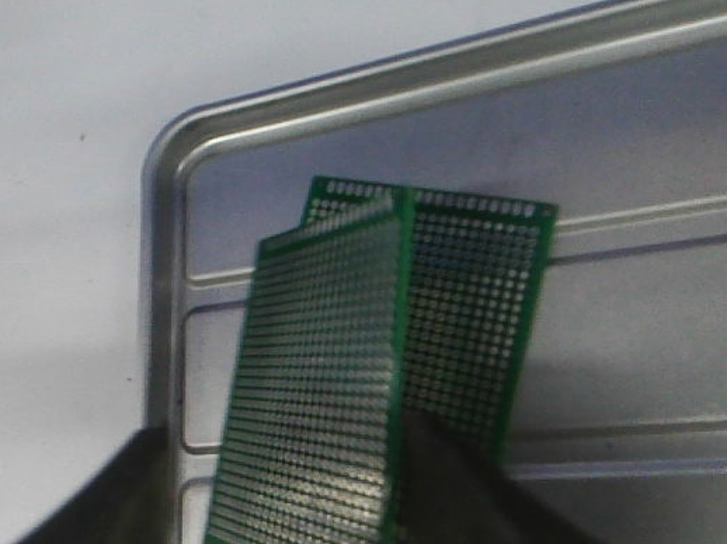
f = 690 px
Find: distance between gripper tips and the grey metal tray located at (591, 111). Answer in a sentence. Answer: Measured at the fingertips, my distance to the grey metal tray is 0.111 meters.
